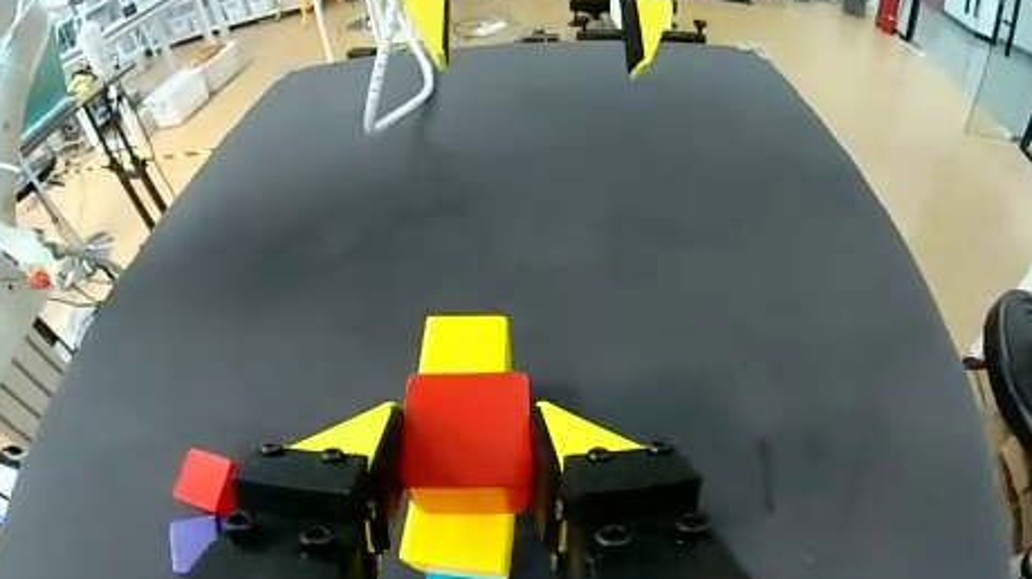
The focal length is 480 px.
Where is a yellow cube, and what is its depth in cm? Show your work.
Position in the image: (461, 342)
Endpoints: (422, 344), (510, 344)
Size in pixels = 510 - 422 = 88 px
Actual size ≈ 3.1 cm
Depth = focal length * actual size / size in pixels = 480 * 3.1 / 88 = 16.9 cm
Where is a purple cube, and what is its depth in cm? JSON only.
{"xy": [191, 535], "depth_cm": 16.1}
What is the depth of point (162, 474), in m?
0.21
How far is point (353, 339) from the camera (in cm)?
28.0
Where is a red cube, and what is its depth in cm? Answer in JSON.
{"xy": [465, 420], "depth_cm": 10.0}
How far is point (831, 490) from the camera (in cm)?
16.8
